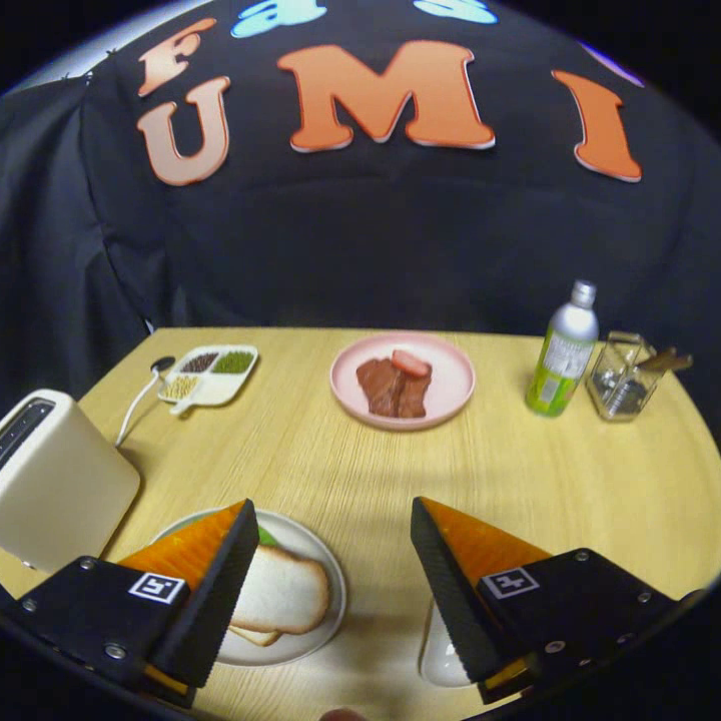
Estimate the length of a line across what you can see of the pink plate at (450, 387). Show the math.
Real size ≈ 20.6 cm
Edge pixels: (330, 381), (475, 381)
Apparent size = 475 − 330 = 145 px
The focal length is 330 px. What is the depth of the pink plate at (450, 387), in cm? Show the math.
Depth = focal length × real size ÷ apparent size = 330 × 20.6 ÷ 145 = 46.9 cm
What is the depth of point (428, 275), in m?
0.57
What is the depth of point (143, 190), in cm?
62.0
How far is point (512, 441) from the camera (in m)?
0.35
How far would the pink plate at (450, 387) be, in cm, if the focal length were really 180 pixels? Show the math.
Depth = focal length × real size ÷ apparent size = 180 × 20.6 ÷ 145 = 25.6 cm
